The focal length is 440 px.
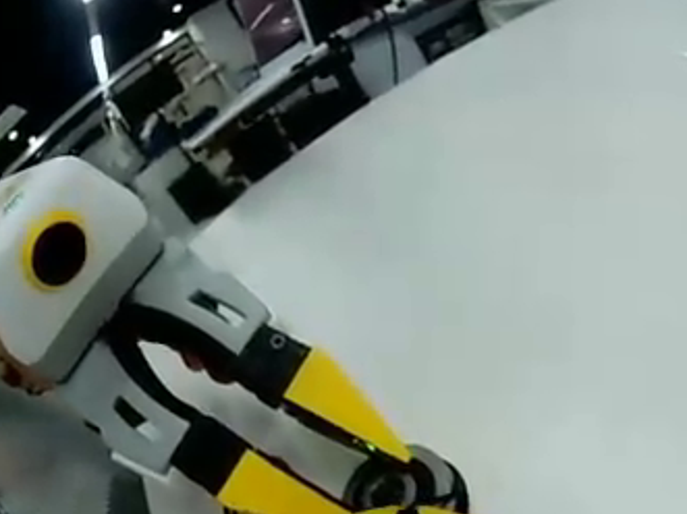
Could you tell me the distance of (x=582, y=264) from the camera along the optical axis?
19.1 cm

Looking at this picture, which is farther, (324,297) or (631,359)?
(324,297)

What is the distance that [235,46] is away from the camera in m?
5.02

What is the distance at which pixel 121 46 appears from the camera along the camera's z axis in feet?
14.46

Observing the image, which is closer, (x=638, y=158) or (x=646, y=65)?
(x=638, y=158)

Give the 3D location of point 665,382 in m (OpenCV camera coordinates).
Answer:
(0.115, 0.045, 0.123)

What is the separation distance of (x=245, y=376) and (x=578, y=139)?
275 mm

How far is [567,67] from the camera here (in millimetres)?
412

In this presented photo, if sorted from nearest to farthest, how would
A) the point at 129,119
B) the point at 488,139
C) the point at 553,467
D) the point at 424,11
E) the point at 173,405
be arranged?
the point at 553,467 < the point at 173,405 < the point at 488,139 < the point at 424,11 < the point at 129,119

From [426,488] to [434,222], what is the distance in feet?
0.63

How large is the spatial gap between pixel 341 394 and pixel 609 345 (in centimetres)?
10.8

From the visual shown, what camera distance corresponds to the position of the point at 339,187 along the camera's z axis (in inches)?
17.02

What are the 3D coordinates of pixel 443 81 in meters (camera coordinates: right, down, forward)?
(0.134, -0.252, 0.579)

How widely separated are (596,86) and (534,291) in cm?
27.3

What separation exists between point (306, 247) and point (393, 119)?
25.7 centimetres

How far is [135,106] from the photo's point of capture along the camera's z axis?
3422 mm

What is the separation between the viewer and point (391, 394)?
0.19m

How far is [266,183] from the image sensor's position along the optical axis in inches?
23.24

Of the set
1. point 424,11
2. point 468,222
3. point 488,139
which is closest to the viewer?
point 468,222

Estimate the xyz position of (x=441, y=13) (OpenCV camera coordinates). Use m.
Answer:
(0.442, -1.230, 1.918)

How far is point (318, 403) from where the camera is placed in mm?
144

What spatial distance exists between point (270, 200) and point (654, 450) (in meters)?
0.47
